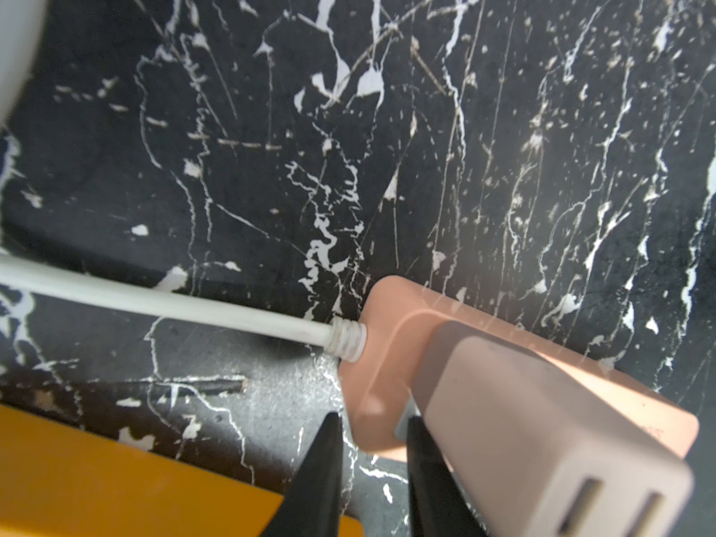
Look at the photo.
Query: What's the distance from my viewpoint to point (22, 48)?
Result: 3.4 in
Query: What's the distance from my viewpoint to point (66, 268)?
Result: 3.9 in
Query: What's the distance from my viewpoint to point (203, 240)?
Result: 4.1 in
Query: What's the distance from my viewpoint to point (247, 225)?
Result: 4.1 in
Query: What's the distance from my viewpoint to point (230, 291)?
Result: 4.3 in
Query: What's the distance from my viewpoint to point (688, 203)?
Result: 5.3 in
